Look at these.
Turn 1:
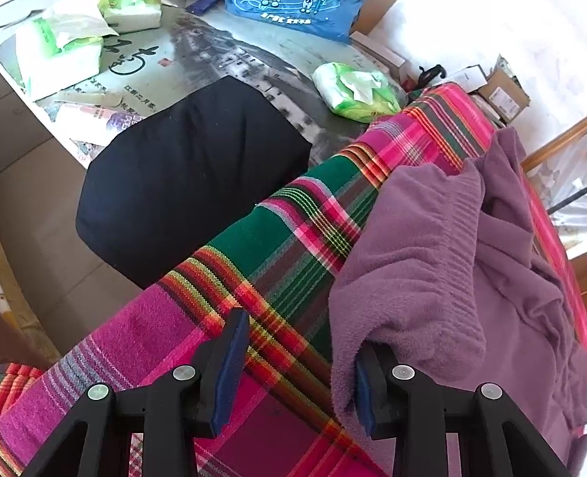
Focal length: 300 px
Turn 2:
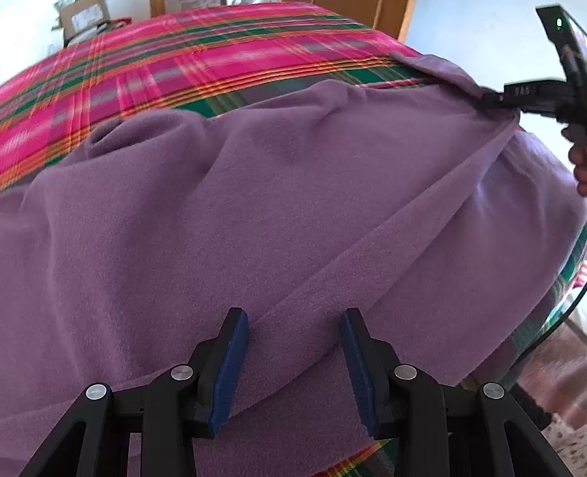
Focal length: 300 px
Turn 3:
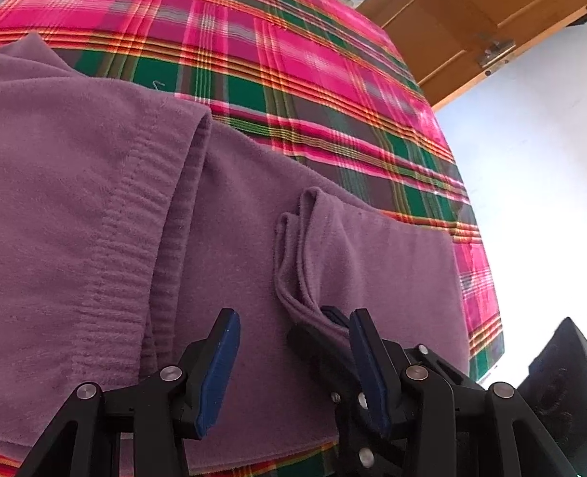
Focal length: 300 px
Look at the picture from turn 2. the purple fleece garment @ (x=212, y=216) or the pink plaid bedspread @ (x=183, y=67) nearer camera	The purple fleece garment.
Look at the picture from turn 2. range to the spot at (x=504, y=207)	19 cm.
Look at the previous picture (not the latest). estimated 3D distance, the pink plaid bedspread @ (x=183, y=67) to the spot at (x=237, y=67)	6 cm.
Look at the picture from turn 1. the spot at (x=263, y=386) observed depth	12 cm.
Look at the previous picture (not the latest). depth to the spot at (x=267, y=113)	18 cm.
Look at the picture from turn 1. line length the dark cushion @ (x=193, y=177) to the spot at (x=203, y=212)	3 cm.
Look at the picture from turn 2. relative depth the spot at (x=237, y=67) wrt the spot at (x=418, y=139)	7 cm.
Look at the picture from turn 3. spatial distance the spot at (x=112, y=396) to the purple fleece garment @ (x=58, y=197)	8 cm.
